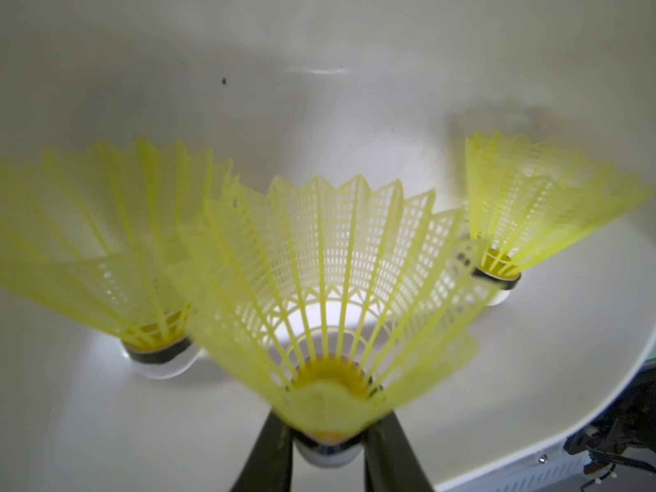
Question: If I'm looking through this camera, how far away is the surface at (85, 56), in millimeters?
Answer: 85

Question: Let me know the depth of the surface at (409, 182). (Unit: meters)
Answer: 0.13

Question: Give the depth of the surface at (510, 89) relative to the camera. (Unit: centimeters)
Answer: 13

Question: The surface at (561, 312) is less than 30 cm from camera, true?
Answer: Yes.

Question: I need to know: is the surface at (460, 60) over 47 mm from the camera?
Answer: Yes.

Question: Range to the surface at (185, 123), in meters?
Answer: 0.10

